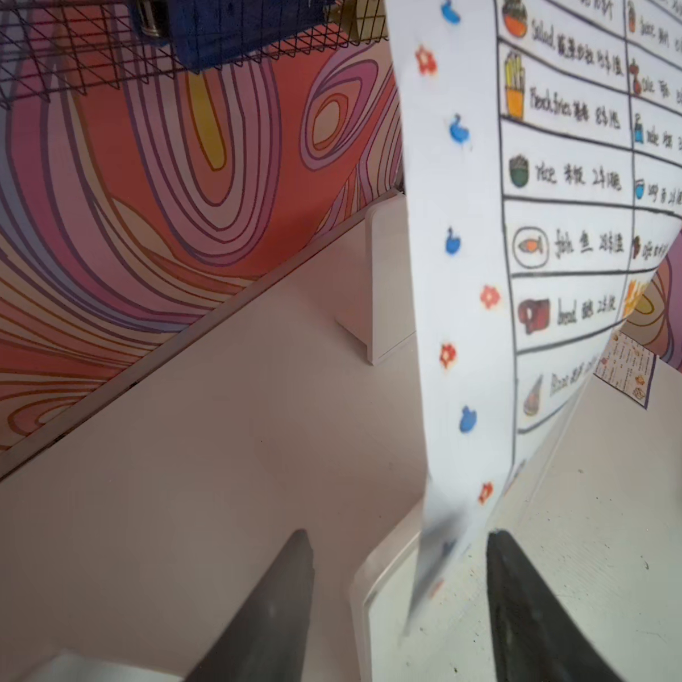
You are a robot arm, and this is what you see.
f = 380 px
The small DIM SUM INN menu at (563, 100) sits 11.0 cm from the camera.
Compared with the jaws, the small DIM SUM INN menu at (563, 100) is off to the right.
